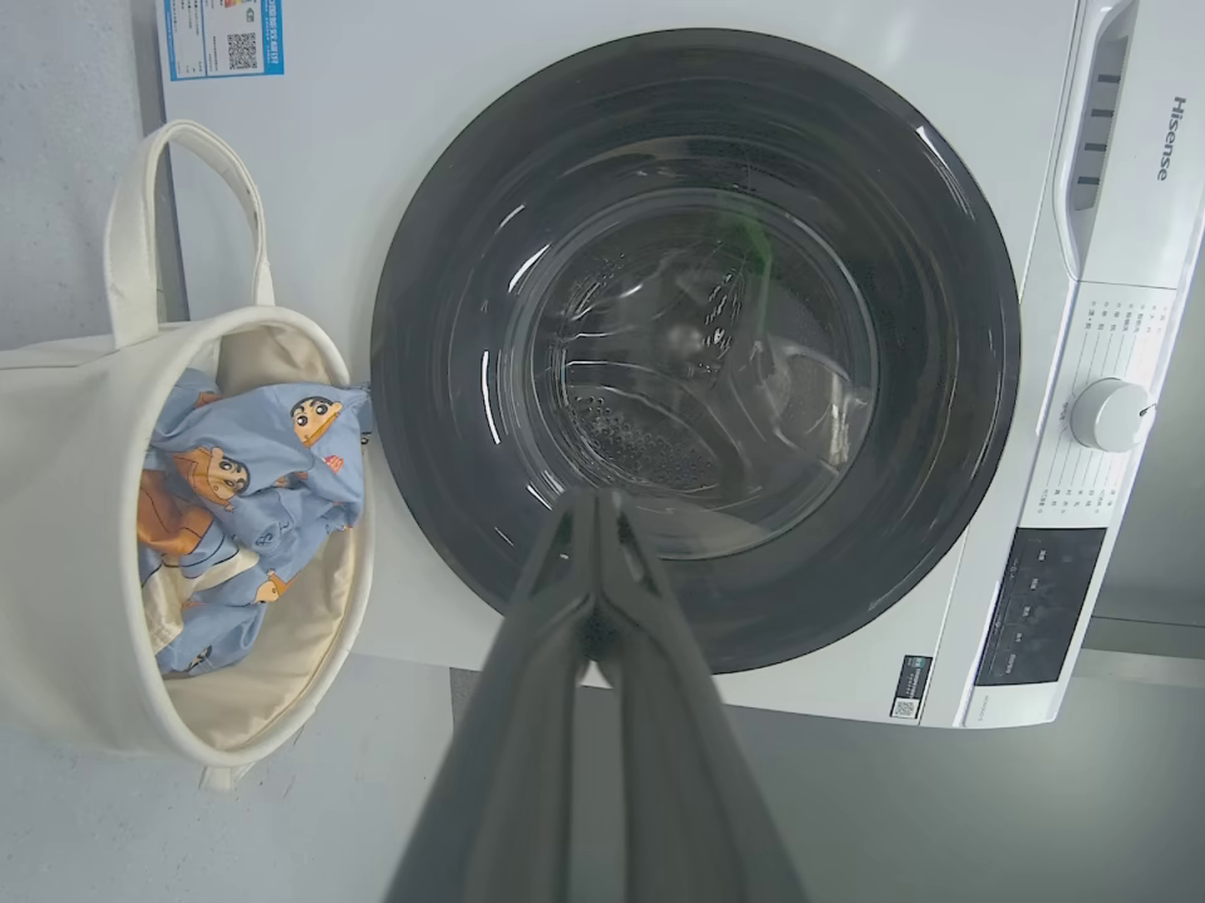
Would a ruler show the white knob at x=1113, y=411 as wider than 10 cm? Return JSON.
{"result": false}
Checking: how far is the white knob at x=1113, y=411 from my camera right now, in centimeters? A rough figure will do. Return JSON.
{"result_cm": 53}
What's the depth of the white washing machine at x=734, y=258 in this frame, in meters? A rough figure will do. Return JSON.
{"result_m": 0.53}
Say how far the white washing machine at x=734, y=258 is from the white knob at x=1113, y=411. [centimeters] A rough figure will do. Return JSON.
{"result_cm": 36}
